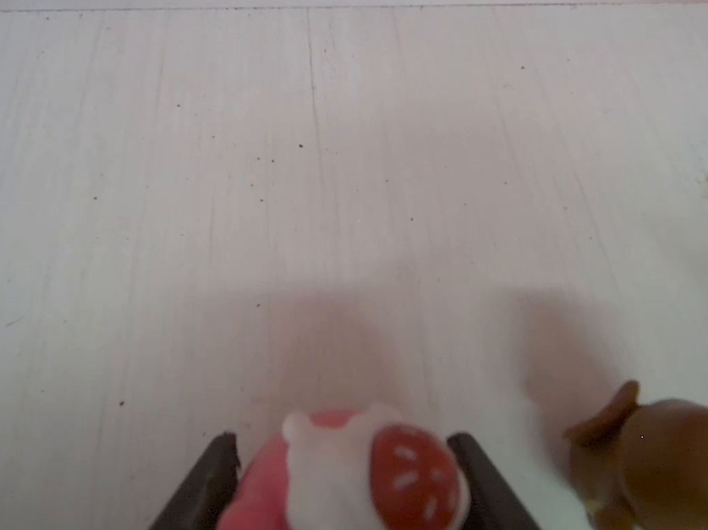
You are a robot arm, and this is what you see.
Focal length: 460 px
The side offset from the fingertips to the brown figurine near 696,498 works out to 6 centimeters to the right.
